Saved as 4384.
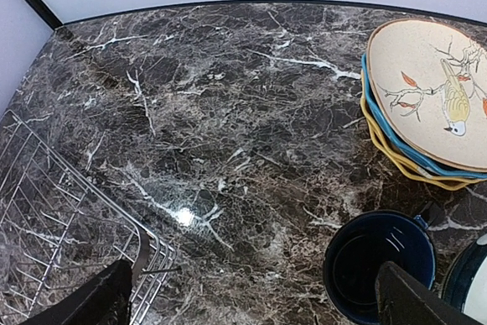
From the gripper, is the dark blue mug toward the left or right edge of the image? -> right
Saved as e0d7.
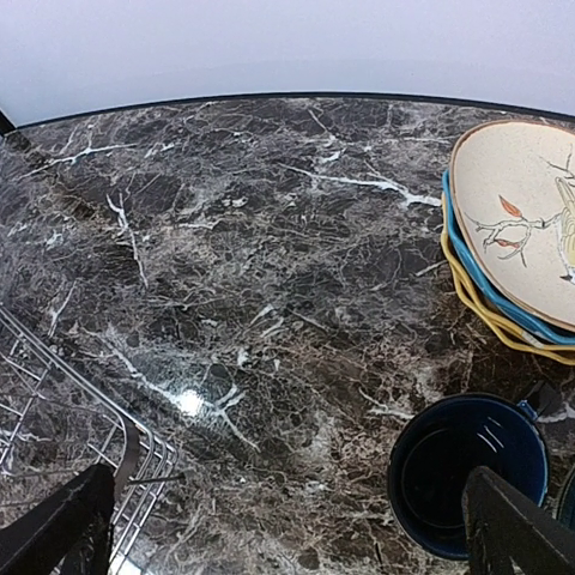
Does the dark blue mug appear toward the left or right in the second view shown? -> right
